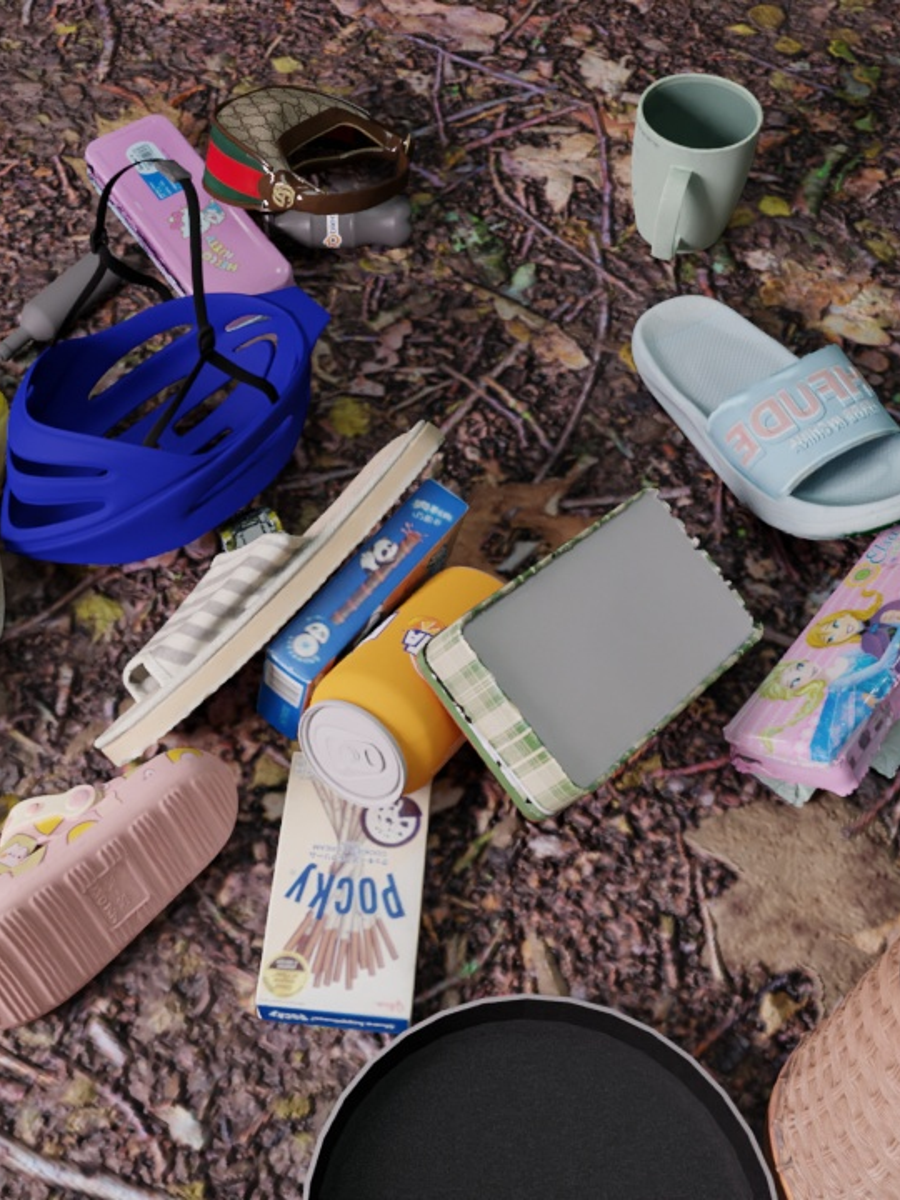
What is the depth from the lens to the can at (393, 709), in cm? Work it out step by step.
Opposite edges: (305, 765), (503, 584)
Actual size parallel to the image plane ≈ 14.9 cm
Apparent size = √((503 - 305)² + (765 - 584)²) = 268 px
Focal length ≈ 1530 px
Distance from the camera = focal length × actual size / apparent size = 1530 × 14.9 / 268 = 85.1 cm
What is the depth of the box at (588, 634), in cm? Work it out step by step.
Opposite edges: (471, 745), (715, 564)
Actual size parallel to the image plane ≈ 16.7 cm
Apparent size = √((715 - 471)² + (745 - 564)²) = 304 px
Distance from the camera = focal length × actual size / apparent size = 1530 × 16.7 / 304 = 84.0 cm
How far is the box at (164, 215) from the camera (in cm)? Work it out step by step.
Opposite edges: (114, 130), (246, 294)
Actual size parallel to the image plane ≈ 15.3 cm
Apparent size = √((246 - 114)² + (294 - 130)²) = 211 px
Distance from the camera = focal length × actual size / apparent size = 1530 × 15.3 / 211 = 110.9 cm
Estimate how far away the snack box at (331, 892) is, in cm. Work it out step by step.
Opposite edges: (299, 751), (267, 1020)
Actual size parallel to the image plane ≈ 14.7 cm
Apparent size = √((299 - 267)² + (1020 - 751)²) = 271 px
Distance from the camera = focal length × actual size / apparent size = 1530 × 14.7 / 271 = 83.0 cm
